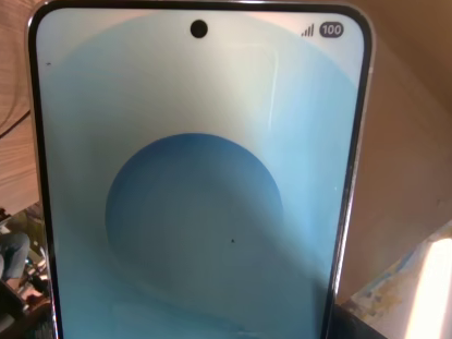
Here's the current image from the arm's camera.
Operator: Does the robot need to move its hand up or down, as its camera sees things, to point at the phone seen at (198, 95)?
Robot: Go up to aim at the phone seen at (198, 95).
